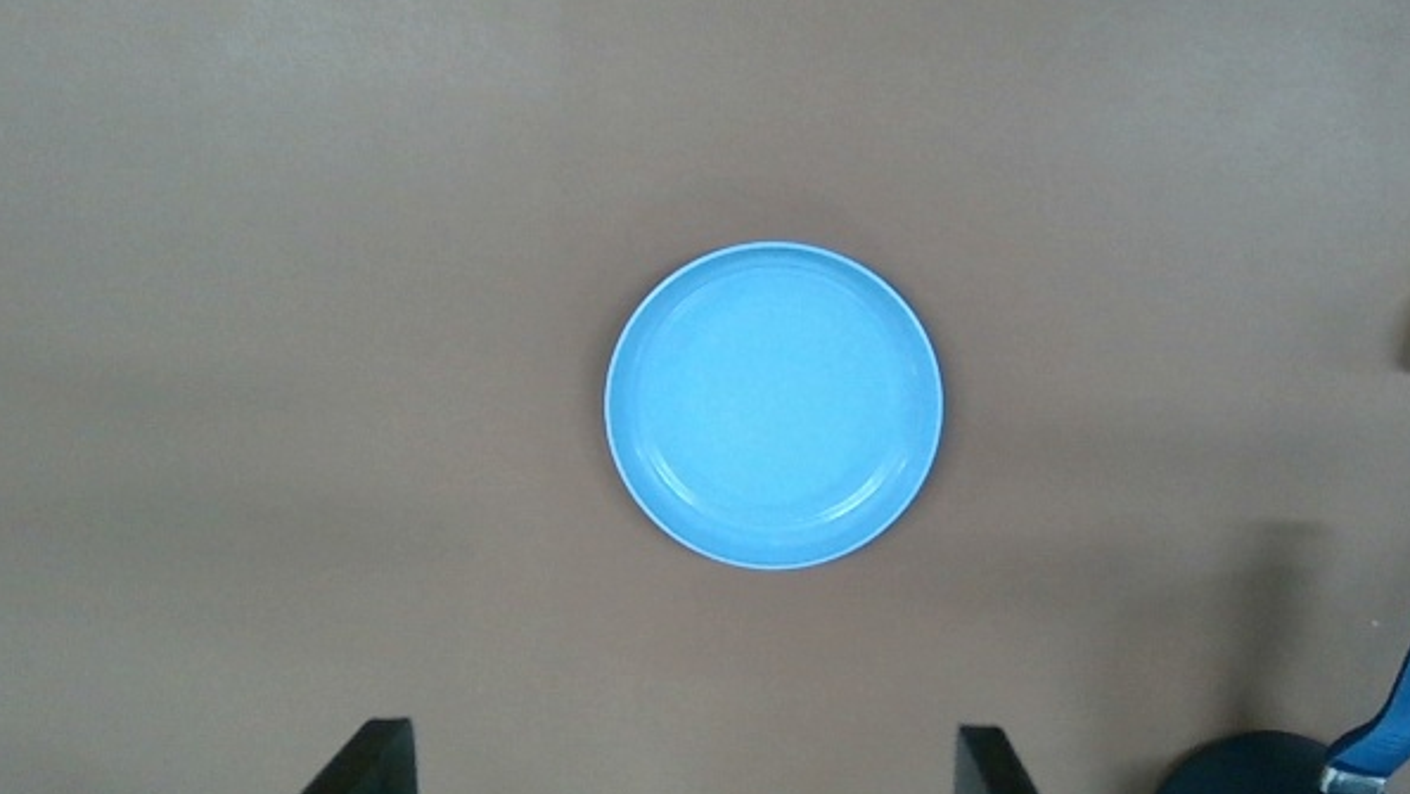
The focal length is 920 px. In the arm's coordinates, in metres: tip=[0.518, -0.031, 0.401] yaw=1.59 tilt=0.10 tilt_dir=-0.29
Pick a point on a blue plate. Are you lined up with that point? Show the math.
Blue plate: pixel (773, 380)
Going straight down, the gripper lands at: (750, 370)
Error right in the picture ≈ 0.014 m
Error up in the picture ≈ -0.006 m
Picture right, in the arm's axes = (cos(yaw), sin(yaw)) = (cos(1.59), sin(1.59)) = (-0.019, 1.000)
Picture up, in the arm's axes = (-sin(yaw), cos(yaw)) = (-1.000, -0.019)
Move = error right * picture right + error up * picture up = 0.014 * (-0.019, 1.000) + (-0.006) * (-1.000, -0.019) = (0.006, 0.014) m
Goal = tip + move = (0.518, -0.031) + (0.006, 0.014) = (0.524, -0.017) m
Distance to move = sqrt(0.006^2 + 0.014^2) = 0.015 m
Lined up (within 0.02 m)? 0.015 < 0.02, so yes
